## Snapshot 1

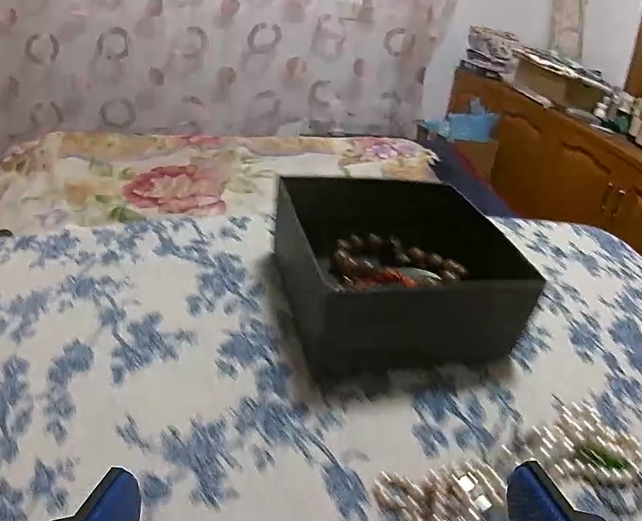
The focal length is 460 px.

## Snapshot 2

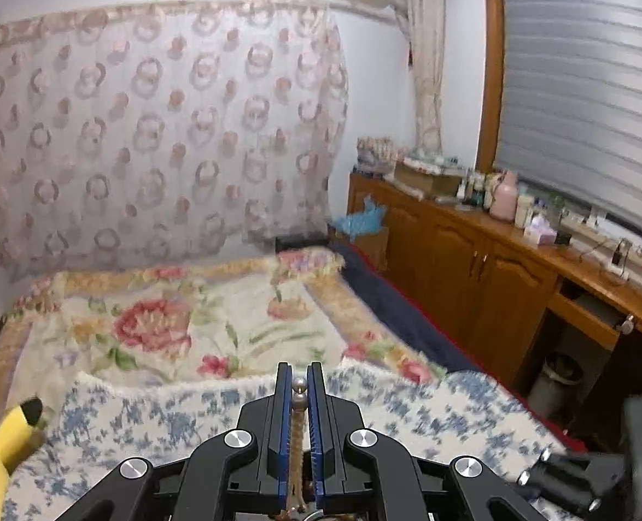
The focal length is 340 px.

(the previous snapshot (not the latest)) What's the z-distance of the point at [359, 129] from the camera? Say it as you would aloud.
two hundred twenty centimetres
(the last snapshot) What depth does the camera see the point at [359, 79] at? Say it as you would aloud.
two hundred three centimetres
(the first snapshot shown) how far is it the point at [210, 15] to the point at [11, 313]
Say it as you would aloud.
one hundred eighty-eight centimetres
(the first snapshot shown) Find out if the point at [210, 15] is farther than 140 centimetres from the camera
yep
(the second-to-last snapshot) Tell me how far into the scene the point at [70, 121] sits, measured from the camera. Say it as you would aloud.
one hundred seventy-eight centimetres
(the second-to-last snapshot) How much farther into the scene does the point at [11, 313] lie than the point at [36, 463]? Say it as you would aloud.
eight centimetres
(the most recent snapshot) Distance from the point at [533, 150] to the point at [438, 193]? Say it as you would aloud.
sixty-three centimetres
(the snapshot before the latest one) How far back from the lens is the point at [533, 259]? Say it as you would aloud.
thirty-seven centimetres
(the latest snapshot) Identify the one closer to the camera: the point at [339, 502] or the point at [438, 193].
the point at [339, 502]
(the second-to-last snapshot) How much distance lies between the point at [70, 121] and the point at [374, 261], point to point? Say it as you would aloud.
one hundred ninety-six centimetres
